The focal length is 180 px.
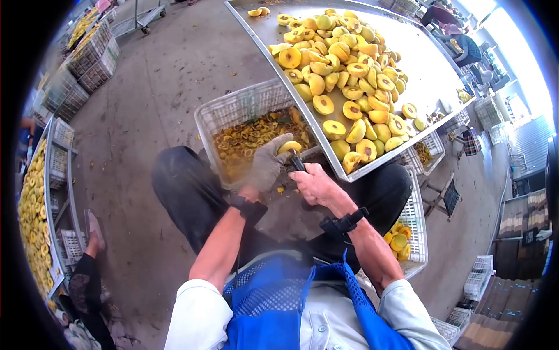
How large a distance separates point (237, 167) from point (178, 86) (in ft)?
2.398

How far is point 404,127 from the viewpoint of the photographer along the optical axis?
509mm

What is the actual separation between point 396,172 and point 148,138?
3.923ft

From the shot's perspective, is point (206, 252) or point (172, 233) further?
point (172, 233)

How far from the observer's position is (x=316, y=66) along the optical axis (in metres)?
0.458

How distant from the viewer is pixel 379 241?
0.330 metres

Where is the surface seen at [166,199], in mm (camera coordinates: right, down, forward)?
(-262, 42, 319)

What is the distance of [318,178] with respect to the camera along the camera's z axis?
0.388 m

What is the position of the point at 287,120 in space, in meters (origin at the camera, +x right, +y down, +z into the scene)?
(-0.003, -0.310, 0.909)

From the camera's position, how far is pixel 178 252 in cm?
70.2

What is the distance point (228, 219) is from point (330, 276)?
249mm

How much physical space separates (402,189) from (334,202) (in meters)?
0.213

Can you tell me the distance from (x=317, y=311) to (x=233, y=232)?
22.6 centimetres

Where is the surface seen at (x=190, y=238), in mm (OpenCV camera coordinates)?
(-215, 130, 339)

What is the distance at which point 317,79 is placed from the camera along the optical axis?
0.465 m

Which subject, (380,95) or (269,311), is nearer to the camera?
(269,311)

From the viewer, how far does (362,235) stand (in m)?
0.347

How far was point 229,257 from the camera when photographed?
336 millimetres

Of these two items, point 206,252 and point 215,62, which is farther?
point 215,62

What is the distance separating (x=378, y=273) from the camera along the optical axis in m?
0.315

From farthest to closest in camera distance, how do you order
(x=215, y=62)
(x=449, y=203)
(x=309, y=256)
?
(x=215, y=62) → (x=449, y=203) → (x=309, y=256)

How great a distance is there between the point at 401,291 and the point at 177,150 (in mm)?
545

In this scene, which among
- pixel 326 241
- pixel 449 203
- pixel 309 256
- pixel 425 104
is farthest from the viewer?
pixel 449 203
